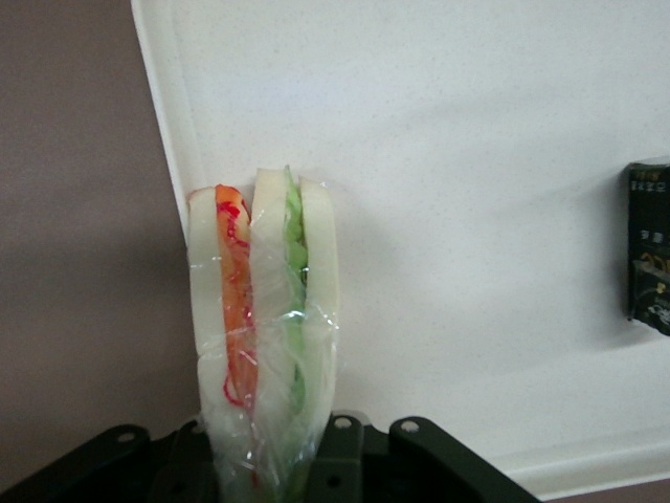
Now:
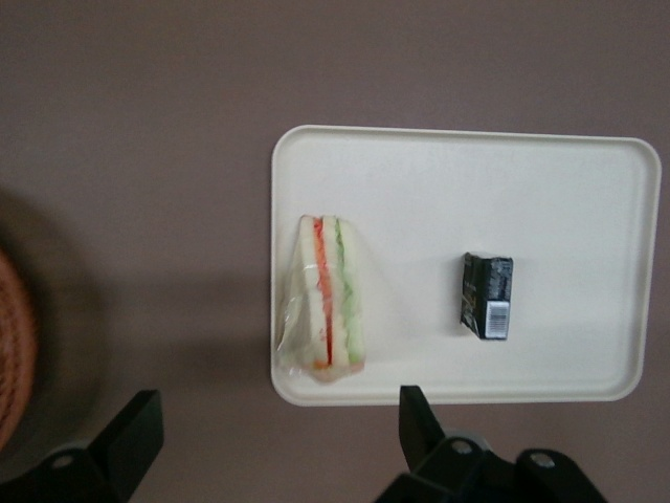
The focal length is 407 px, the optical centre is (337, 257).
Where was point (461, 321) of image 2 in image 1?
[630, 315]
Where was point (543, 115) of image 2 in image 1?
out of view
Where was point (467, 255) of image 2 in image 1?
[634, 169]
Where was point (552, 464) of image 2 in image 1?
on the gripper
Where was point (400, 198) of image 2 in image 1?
[465, 63]
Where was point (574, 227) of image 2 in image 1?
out of view
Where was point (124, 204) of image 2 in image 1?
out of view
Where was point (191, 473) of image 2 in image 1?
out of view
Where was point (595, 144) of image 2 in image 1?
out of view
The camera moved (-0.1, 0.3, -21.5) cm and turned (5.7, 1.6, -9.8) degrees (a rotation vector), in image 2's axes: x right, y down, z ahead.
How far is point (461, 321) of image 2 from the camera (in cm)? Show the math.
In image 1: (630, 315)
Lens distortion: small
Corrected for the turn = (630, 315) rotated by (-5.7, -1.6, 9.8) degrees = (603, 404)
Shift in x = 603 − 461 = 142 px
Pixels from centre = 603 − 337 = 266 px
Depth = (focal length × move right − pixels from centre × move ahead) / shift = (407 × (-0.1) − 266 × (-21.5)) / 142 = (-40.7 − (-5719)) / 142 = 5678.3 / 142 = 40.0 cm
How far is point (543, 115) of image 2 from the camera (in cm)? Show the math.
In image 1: out of view, so can't triangulate
Estimated depth ≈ 39.0 cm
